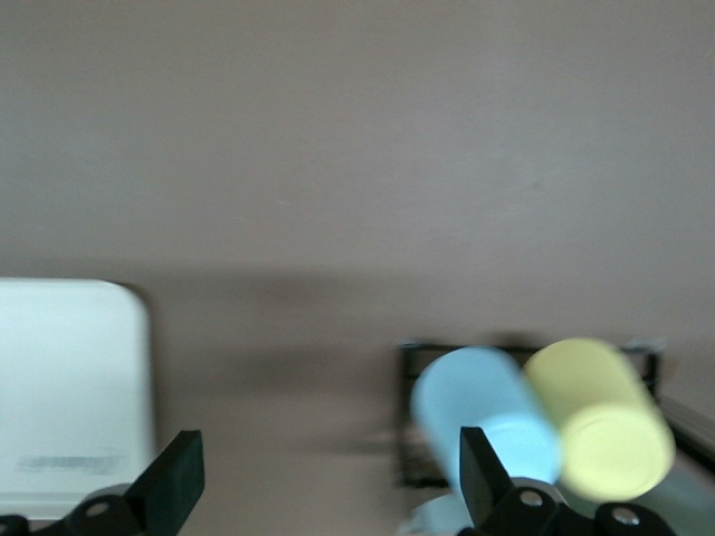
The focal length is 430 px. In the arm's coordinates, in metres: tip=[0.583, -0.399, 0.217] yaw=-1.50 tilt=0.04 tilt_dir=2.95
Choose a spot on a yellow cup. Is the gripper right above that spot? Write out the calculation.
Yellow cup: at (617, 438)
Going straight down, the gripper lands at: (352, 311)
Gap right in the image ~ 0.143 m
Gap up in the image ~ -0.034 m
Image right, in the arm's axes = (cos(yaw), sin(yaw)) = (cos(-1.50), sin(-1.50)) = (0.071, -0.997)
Image up, in the arm's axes = (-sin(yaw), cos(yaw)) = (0.997, 0.071)
Move = gap right * image right + gap up * image up = 0.143 * (0.071, -0.997) + (-0.034) * (0.997, 0.071) = (-0.024, -0.145) m
New position = tip + move = (0.583, -0.399) + (-0.024, -0.145) = (0.559, -0.544) m
Distance to move = sqrt((-0.024)**2 + (-0.145)**2) = 0.147 m
Lined up (within 0.02 m)? 0.147 >= 0.02, so no
